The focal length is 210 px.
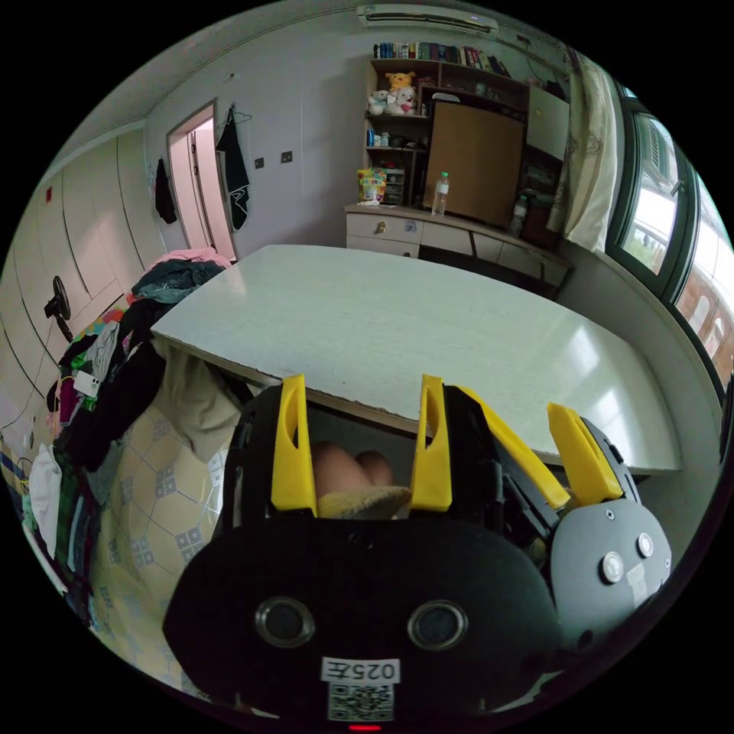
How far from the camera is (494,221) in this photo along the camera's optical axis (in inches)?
40.16

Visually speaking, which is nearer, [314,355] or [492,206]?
[314,355]

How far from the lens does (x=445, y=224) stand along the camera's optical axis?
99.0 cm

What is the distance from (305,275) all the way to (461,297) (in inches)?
13.49

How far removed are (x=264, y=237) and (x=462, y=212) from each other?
1.98 m

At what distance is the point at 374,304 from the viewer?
1.193 feet

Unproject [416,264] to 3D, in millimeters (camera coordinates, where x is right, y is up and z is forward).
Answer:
(114, 278, 498)

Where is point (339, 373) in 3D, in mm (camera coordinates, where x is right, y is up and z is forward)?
(-40, 0, 260)

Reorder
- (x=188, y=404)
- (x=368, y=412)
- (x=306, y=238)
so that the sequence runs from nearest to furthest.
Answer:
1. (x=368, y=412)
2. (x=188, y=404)
3. (x=306, y=238)

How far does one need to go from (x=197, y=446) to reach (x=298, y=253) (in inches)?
25.39

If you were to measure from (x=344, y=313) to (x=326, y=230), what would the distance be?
1.89 metres

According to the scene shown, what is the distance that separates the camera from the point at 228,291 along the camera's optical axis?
0.40m

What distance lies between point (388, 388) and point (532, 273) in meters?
1.39

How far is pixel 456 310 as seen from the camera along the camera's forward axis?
0.37 meters

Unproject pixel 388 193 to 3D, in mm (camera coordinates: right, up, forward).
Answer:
(126, 1315, 1234)

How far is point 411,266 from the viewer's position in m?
0.49

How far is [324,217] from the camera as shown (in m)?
1.62

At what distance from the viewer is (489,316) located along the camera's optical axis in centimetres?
36.8

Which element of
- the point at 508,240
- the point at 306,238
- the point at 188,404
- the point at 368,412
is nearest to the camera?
the point at 368,412

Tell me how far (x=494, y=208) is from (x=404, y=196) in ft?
2.10

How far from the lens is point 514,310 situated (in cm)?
39.6

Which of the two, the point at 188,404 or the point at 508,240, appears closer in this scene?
the point at 188,404

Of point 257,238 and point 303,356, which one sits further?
point 257,238
